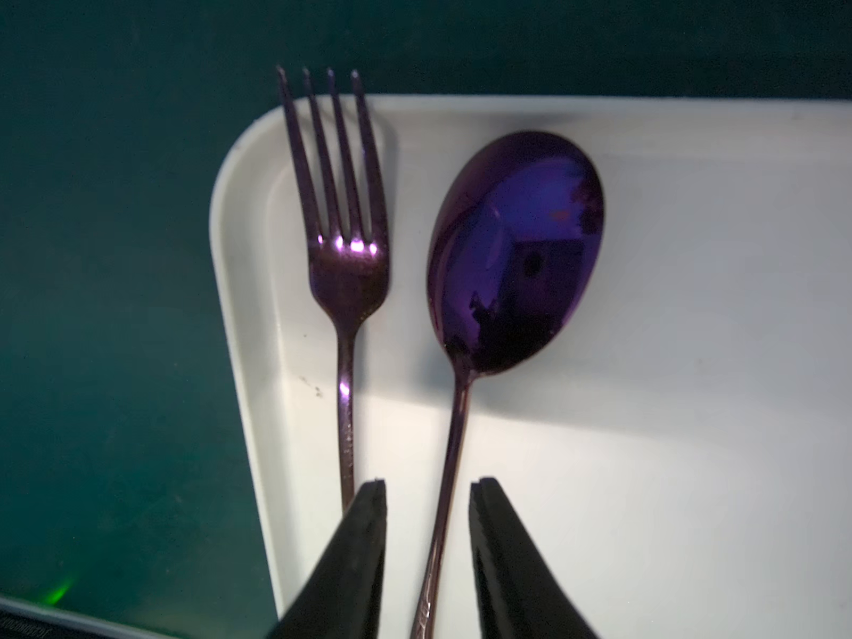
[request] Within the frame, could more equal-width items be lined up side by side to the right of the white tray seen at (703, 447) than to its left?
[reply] No
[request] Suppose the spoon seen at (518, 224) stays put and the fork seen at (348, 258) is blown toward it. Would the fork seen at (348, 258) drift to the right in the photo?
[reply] Yes
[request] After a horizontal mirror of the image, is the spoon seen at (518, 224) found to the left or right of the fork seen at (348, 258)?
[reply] Left
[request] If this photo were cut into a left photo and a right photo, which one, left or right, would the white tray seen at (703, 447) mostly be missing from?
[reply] Left
